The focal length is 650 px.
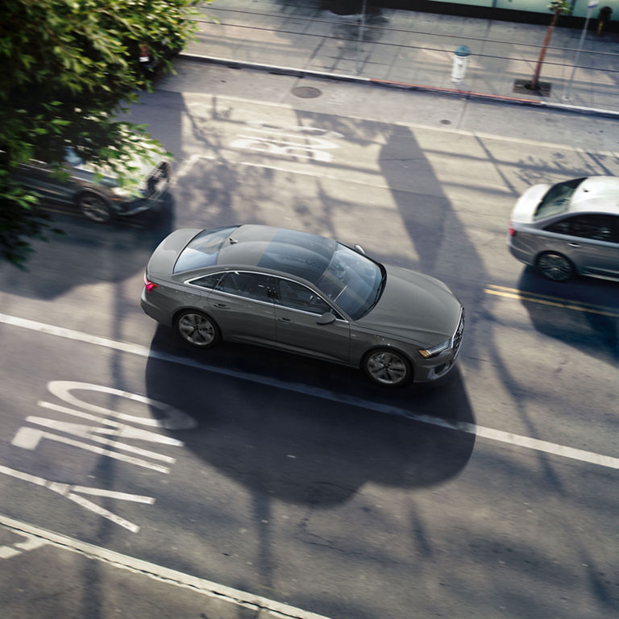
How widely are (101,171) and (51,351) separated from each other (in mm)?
4052

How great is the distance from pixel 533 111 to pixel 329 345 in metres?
12.3

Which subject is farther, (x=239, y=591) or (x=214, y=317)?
(x=214, y=317)

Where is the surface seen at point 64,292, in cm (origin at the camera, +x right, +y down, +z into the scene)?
(-450, -30, 1182)

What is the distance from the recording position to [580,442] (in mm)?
9266

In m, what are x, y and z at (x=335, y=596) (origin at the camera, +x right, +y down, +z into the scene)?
(0.31, 3.35, 7.52)

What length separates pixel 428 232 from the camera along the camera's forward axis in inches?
536

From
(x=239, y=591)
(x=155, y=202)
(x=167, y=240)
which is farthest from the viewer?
(x=155, y=202)

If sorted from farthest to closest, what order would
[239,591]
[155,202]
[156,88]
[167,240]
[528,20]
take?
1. [528,20]
2. [156,88]
3. [155,202]
4. [167,240]
5. [239,591]

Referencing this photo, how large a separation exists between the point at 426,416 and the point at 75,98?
22.4 ft

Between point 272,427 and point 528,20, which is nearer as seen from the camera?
point 272,427

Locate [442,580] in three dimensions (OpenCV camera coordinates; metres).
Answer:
(1.58, 3.23, 7.69)

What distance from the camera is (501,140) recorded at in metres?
17.1

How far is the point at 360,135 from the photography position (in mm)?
17047

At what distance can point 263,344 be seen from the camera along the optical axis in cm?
1022

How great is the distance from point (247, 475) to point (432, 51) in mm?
17418

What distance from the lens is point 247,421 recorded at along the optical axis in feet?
31.3

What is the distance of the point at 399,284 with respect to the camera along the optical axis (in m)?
10.3

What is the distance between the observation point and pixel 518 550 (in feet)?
26.2

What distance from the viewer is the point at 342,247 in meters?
10.7

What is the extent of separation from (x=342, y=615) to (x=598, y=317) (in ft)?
23.4

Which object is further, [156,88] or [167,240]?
[156,88]

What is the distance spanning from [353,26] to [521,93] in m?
7.11
